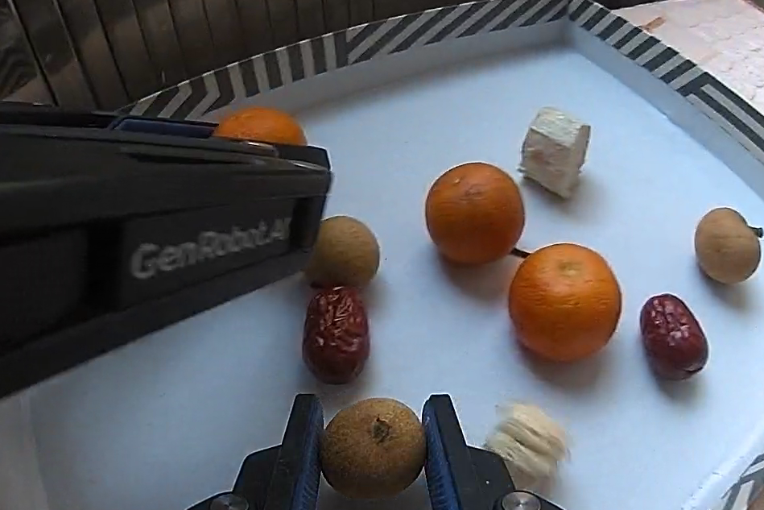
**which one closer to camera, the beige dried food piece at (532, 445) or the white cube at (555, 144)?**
I'd say the beige dried food piece.

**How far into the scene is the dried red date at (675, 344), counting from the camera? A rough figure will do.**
Roughly 12 cm from the viewpoint.

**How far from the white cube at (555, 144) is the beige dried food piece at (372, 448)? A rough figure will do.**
~12 cm

